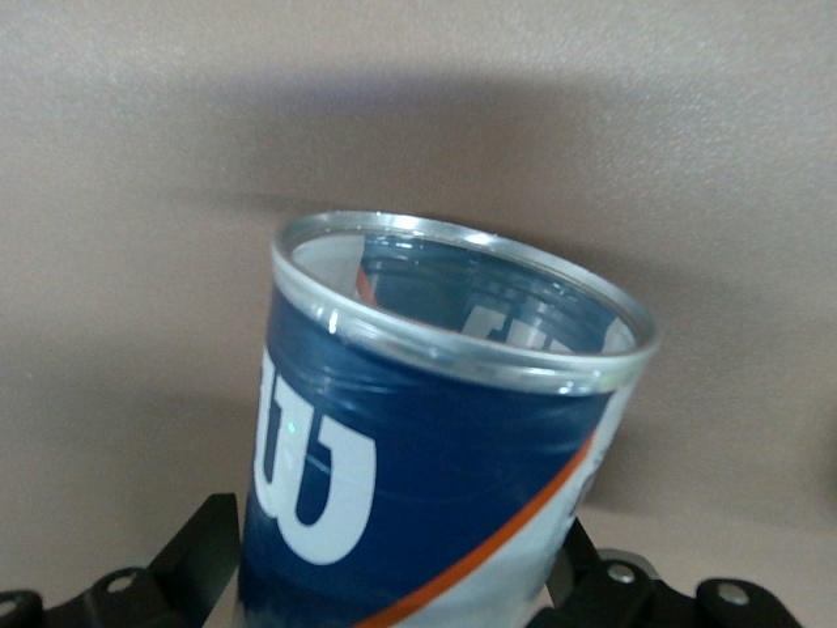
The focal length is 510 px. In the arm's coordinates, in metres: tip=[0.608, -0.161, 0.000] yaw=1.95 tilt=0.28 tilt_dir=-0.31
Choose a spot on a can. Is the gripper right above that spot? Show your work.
Can: at (430, 445)
Spot straight below the gripper: (389, 497)
Offset right in the image ~ 0.023 m
Offset up in the image ~ 0.060 m
Image right, in the arm's axes = (cos(yaw), sin(yaw)) = (cos(1.95), sin(1.95)) = (-0.370, 0.929)
Image up, in the arm's axes = (-sin(yaw), cos(yaw)) = (-0.929, -0.370)
Move = offset right * image right + offset up * image up = 0.023 * (-0.370, 0.929) + 0.060 * (-0.929, -0.370) = (-0.064, -0.001) m
Goal = tip + move = (0.608, -0.161) + (-0.064, -0.001) = (0.544, -0.162) m
Length of the move = sqrt((-0.064)**2 + (-0.001)**2) = 0.064 m
Lined up (within 0.02 m)? 0.064 >= 0.02, so no
